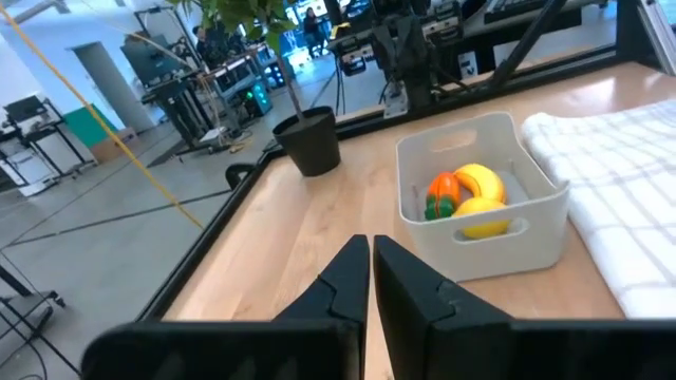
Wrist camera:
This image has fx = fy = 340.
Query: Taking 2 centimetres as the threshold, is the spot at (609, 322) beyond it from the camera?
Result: Yep.
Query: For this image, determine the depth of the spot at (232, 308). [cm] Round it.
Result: ~40 centimetres.
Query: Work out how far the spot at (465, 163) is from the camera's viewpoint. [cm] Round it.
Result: ~45 centimetres.
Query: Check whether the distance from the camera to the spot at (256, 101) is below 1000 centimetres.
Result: Yep.
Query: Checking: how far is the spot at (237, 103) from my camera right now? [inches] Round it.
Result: ~185 inches.
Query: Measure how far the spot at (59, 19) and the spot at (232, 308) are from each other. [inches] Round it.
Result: ~242 inches.
